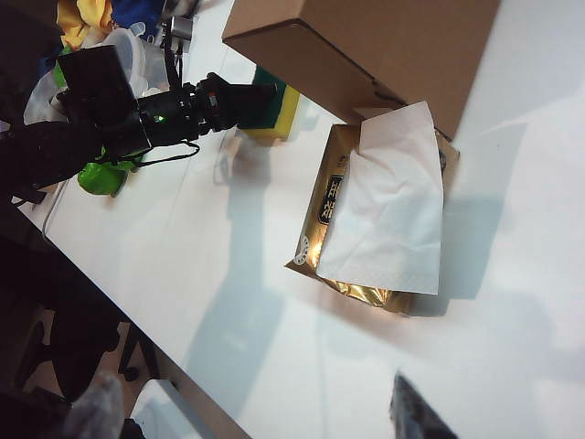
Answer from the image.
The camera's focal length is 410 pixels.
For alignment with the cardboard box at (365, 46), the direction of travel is right.
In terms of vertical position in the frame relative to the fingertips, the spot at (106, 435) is further down.
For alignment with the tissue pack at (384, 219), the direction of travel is right.
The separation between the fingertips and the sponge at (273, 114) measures 0.42 m.
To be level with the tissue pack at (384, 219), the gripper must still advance 0.19 m.
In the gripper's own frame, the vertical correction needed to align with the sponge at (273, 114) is 0.07 m down.
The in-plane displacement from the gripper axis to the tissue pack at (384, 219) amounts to 0.07 m right and 0.07 m down.
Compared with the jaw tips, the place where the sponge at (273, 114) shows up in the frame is higher.
